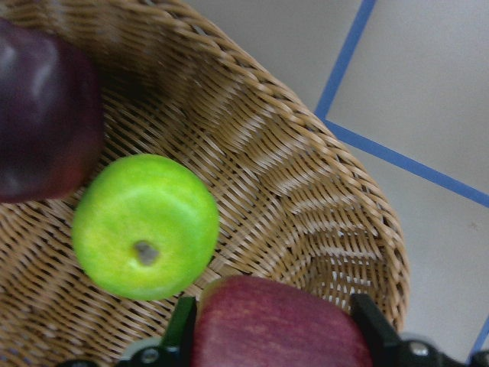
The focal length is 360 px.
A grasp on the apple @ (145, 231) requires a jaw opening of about 7.4 cm.
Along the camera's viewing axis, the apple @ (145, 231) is 17.7 cm out.
